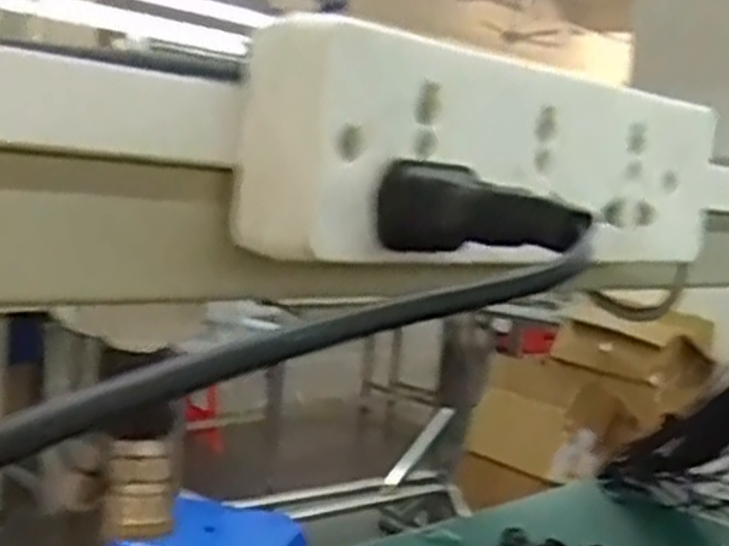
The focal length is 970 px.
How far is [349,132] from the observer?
0.204 metres

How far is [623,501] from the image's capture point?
1505mm

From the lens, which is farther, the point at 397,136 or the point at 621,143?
the point at 621,143

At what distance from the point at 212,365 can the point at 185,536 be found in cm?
170.8

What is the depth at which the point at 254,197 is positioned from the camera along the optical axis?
213mm

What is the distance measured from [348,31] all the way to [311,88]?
0.045 ft

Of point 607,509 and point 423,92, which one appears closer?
point 423,92

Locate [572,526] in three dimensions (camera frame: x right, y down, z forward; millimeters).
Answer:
(321, 392, 1477)

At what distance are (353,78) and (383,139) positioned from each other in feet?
0.055

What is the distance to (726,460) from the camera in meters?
1.535

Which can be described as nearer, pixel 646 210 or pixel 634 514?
pixel 646 210

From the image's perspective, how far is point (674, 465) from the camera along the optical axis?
1.592 metres

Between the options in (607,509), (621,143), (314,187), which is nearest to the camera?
(314,187)

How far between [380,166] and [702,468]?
1.517 metres

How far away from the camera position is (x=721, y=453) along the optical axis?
1544 mm

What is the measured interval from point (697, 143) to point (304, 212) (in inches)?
6.08

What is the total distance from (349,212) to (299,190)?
12 millimetres

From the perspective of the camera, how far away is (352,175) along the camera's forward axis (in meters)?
0.206

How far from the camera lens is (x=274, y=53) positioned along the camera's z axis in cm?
20.9

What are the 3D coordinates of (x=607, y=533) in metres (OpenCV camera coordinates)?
(0.373, 0.400, 1.463)

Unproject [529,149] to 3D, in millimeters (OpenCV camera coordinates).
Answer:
(42, -32, 248)

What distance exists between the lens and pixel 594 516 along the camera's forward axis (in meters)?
1.475

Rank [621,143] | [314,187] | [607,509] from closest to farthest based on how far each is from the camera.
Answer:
[314,187]
[621,143]
[607,509]
